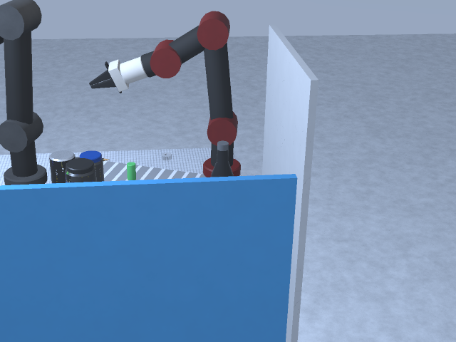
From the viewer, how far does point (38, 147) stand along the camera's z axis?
4.165 metres

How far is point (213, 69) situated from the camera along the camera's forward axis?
2053mm

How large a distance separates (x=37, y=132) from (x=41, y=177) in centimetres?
13.4

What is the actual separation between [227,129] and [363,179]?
190.7 centimetres

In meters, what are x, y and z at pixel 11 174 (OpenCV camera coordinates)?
(-0.651, 0.012, 2.115)

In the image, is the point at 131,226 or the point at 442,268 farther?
the point at 442,268

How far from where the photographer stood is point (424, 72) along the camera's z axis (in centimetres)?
565.3

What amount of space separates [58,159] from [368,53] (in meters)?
4.506

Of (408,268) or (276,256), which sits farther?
(408,268)

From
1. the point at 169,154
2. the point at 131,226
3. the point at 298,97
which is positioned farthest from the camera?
the point at 169,154

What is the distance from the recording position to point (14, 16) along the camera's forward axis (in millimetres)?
1872

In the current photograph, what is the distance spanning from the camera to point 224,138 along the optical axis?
212.8 cm

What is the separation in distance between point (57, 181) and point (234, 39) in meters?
4.554

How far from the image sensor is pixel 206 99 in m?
4.970

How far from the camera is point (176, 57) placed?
6.666ft

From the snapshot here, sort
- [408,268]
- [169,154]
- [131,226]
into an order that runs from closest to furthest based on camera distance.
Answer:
[131,226] → [169,154] → [408,268]

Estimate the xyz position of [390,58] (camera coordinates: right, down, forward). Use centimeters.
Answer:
(137.9, -95.1, 597.6)

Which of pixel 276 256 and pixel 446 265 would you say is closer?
pixel 276 256

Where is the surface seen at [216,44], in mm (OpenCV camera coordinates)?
(-33, -359, 2004)

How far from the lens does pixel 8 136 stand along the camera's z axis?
203.4 centimetres

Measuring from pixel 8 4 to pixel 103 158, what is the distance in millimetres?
612

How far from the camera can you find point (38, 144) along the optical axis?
13.788 ft

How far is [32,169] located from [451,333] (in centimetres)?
166.5
